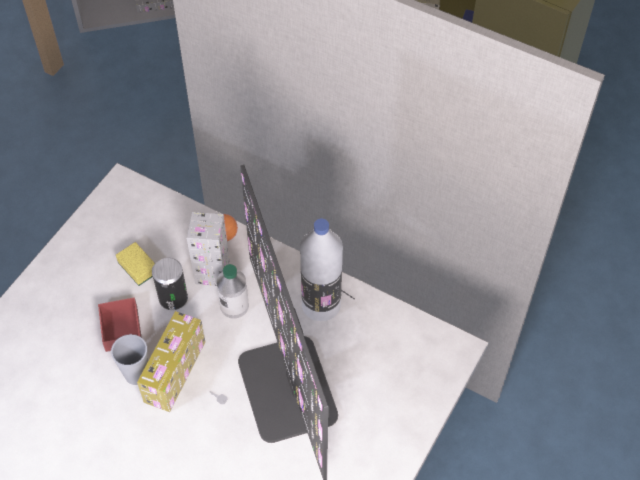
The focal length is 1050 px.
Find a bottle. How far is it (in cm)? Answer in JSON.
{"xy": [321, 272], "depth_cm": 216.4}
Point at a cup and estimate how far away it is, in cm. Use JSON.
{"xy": [129, 355], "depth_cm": 223.8}
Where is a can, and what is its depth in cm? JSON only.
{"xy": [170, 283], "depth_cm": 225.0}
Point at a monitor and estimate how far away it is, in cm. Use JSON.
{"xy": [267, 359], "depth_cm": 226.7}
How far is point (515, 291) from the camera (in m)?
2.679
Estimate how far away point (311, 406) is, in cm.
187.5
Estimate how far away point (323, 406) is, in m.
1.727
